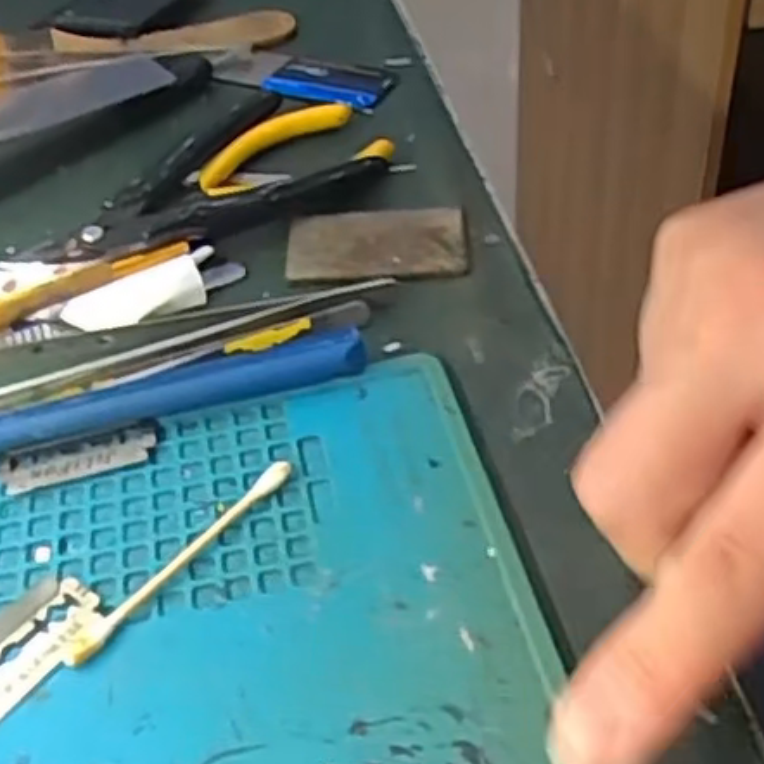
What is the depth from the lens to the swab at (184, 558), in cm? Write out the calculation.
Edges: (64, 665), (289, 461)
Actual span parallel to the image plane ≈ 7.4 cm
Span in the image = √((289 - 64)² + (665 - 461)²) = 304 px
Focal length ≈ 1030 px
Distance from the camera = focal length · actual span / span in the image = 1030 · 7.4 / 304 = 25.1 cm
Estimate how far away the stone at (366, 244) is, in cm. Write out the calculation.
Edges: (286, 248), (467, 242)
Actual span parallel to the image plane ≈ 6.2 cm
Span in the image = √((467 - 286)² + (248 - 242)²) = 181 px
Distance from the camera = focal length · actual span / span in the image = 1030 · 6.2 / 181 = 35.3 cm
